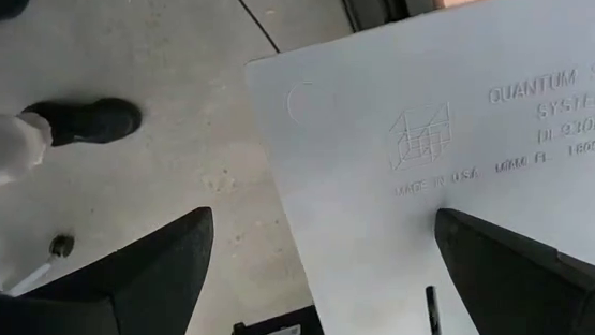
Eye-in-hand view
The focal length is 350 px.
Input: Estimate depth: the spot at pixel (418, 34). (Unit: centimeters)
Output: 9.5 cm.
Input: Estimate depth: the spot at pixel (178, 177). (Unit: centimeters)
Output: 101.7 cm.
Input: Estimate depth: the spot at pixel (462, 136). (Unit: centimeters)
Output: 10.6 cm.
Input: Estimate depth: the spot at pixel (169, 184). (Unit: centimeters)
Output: 102.5 cm.
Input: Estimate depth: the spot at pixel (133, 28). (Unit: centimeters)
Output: 85.8 cm.
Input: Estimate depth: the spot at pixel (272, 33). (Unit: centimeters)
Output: 86.8 cm.
